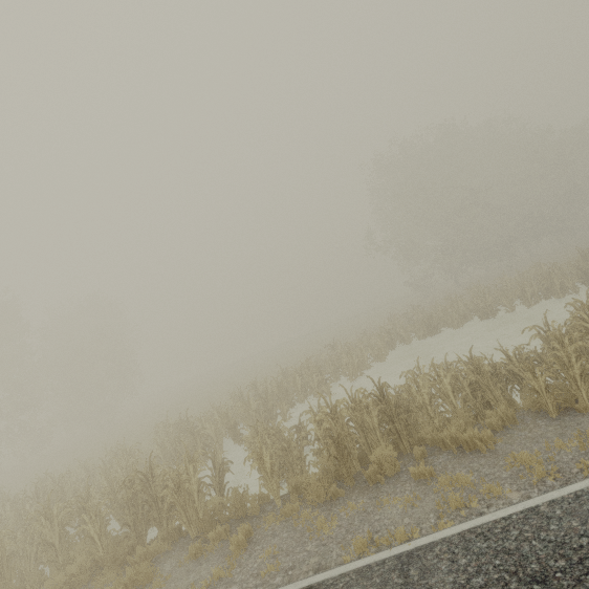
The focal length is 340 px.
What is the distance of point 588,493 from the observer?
187 inches

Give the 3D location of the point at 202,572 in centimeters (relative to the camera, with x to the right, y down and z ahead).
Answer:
(-180, 546, 643)

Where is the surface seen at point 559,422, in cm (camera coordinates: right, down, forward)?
(537, 262, 692)

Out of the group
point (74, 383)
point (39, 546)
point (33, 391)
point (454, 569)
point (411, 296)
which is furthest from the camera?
point (411, 296)

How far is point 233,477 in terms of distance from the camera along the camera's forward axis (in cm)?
1183

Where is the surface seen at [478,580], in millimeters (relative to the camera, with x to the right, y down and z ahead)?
(2206, 3438, 4033)

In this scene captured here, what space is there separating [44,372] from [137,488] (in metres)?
31.3

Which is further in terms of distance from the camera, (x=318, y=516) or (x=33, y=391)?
(x=33, y=391)

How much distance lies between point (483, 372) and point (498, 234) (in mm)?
33156

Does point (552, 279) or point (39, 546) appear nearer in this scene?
point (39, 546)

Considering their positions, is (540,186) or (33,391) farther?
(540,186)

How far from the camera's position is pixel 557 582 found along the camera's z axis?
368cm

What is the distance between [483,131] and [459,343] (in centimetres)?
2908

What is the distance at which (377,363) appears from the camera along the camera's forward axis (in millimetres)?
20039

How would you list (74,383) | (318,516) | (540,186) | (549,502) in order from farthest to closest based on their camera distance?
(540,186) → (74,383) → (318,516) → (549,502)

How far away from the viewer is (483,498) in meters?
5.62

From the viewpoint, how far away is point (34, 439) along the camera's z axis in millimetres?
29152

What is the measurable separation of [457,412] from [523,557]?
4187 mm
